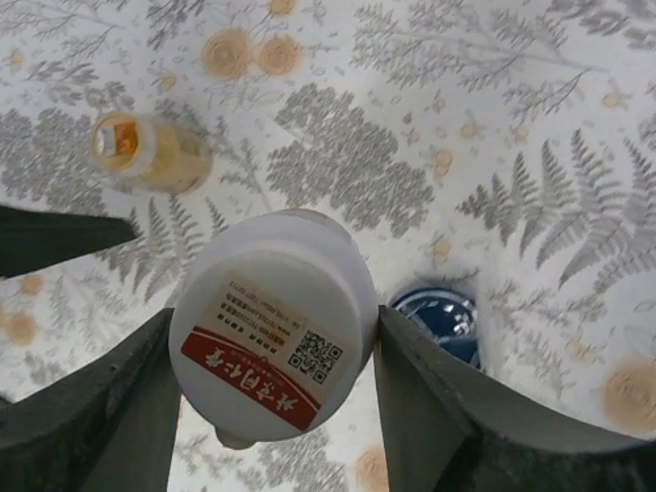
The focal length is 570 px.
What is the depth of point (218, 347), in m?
0.118
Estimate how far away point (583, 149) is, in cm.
36.4
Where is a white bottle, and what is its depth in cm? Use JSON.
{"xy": [274, 321], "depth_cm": 11.6}
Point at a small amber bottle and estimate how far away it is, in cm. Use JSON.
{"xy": [146, 151], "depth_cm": 34.9}
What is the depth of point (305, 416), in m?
0.119
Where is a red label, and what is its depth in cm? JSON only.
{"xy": [242, 369], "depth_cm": 11.8}
